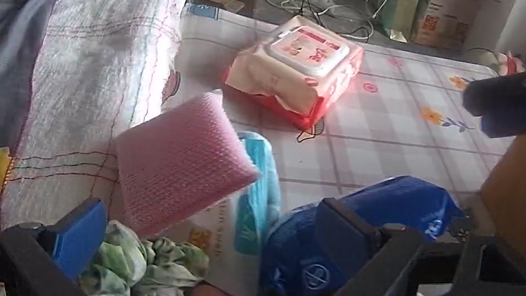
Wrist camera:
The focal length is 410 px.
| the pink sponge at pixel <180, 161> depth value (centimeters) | 25.0 |
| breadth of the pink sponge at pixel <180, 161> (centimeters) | 8.2 |
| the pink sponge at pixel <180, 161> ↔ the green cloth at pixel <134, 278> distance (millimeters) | 76 |
